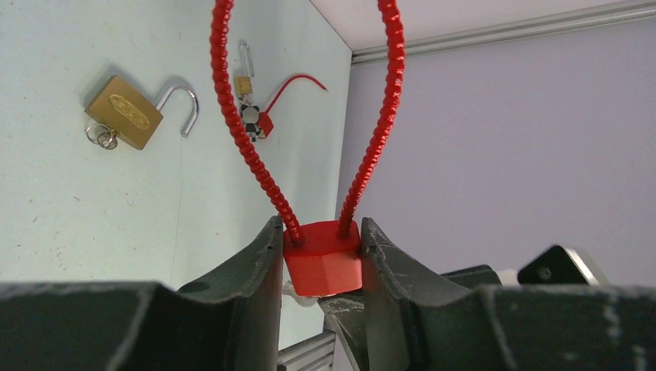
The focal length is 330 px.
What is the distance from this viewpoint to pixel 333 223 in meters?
0.14

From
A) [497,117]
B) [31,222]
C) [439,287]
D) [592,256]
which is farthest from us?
[497,117]

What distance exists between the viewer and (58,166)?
0.32m

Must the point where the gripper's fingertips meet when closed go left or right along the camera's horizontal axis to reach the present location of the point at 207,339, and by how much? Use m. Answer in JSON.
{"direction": "left", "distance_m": 0.018}

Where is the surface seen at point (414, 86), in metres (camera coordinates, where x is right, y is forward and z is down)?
(0.209, 0.830, -0.249)

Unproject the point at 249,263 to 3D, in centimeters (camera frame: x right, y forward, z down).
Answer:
(-2.3, 9.3, 2.2)

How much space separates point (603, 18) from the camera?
65.2 cm

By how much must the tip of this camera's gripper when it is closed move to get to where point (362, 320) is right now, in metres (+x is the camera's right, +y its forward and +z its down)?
(0.018, 0.026, 0.052)

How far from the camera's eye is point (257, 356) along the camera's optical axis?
7.8 cm

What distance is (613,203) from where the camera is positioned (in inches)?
23.85

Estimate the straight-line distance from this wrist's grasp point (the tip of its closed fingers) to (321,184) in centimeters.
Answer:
59.9

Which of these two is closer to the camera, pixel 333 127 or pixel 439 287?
pixel 439 287

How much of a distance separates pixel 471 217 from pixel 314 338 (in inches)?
17.40

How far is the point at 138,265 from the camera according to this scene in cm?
38.9

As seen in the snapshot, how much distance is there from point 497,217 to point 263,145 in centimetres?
49.7

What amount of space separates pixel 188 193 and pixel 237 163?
0.10m

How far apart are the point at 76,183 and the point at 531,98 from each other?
31.41 inches

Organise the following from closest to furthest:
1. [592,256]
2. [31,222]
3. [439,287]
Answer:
[439,287] → [31,222] → [592,256]

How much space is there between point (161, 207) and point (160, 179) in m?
0.04

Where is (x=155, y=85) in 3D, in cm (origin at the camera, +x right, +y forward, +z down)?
(-21.2, 39.9, -12.1)

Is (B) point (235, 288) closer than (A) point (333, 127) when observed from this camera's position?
Yes

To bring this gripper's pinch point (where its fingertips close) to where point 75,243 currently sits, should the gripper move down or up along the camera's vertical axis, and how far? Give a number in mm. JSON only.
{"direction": "down", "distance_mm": 39}

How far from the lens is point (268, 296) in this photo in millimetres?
92

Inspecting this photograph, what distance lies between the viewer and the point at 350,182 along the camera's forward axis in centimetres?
84.6

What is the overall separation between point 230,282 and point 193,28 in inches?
18.19

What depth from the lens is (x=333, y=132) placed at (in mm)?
788

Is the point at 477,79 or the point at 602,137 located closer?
the point at 602,137
